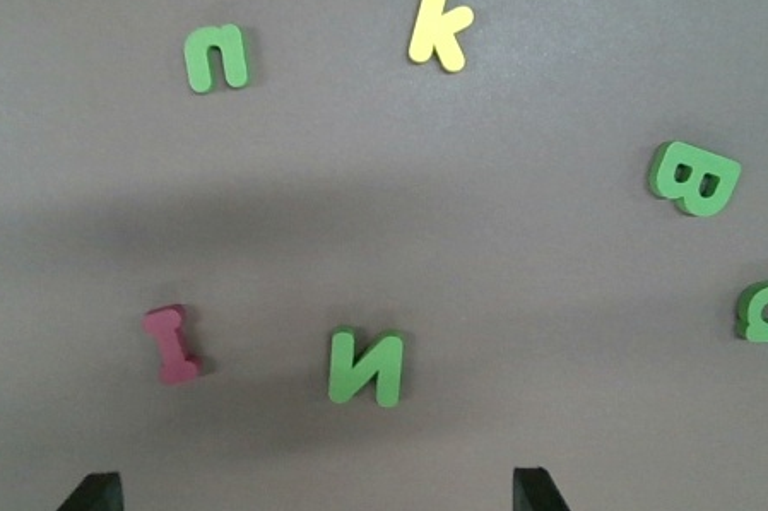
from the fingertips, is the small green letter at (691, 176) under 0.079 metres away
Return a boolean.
False
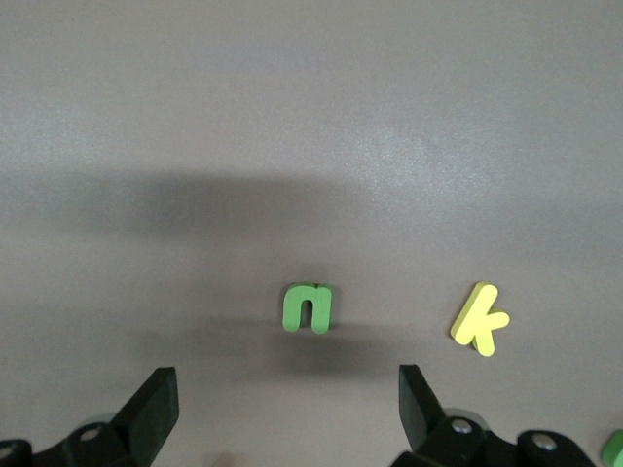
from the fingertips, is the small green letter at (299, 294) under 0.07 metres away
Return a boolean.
True
